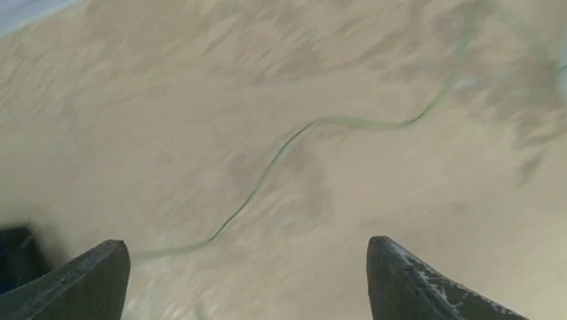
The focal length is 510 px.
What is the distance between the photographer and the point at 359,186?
0.408 meters

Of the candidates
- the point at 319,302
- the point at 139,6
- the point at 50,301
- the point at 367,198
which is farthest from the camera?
the point at 139,6

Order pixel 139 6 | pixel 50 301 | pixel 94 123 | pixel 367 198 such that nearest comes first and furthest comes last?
pixel 50 301 < pixel 367 198 < pixel 94 123 < pixel 139 6

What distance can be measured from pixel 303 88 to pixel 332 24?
7.0 cm

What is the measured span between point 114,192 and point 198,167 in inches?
2.81

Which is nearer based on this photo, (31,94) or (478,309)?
(478,309)

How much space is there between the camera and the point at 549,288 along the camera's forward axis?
374 millimetres

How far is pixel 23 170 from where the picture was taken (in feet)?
1.406

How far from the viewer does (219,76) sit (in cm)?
44.9

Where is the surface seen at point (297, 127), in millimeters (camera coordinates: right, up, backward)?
(11, 27, -428)

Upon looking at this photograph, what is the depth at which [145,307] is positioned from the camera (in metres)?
0.385

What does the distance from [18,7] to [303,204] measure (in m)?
0.338

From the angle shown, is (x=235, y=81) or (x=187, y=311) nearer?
(x=187, y=311)

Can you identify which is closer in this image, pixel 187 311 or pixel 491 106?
pixel 187 311

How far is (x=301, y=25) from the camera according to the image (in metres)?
0.462

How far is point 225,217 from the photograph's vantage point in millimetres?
405

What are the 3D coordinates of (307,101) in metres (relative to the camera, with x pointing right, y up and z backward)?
(0.020, 0.049, -0.436)

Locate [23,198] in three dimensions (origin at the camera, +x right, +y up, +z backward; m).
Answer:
(-0.217, -0.032, -0.420)

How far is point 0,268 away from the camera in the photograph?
1.186 feet

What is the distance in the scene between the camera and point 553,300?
1.219ft

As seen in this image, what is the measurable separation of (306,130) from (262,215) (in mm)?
81

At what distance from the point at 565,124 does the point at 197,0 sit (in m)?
0.337
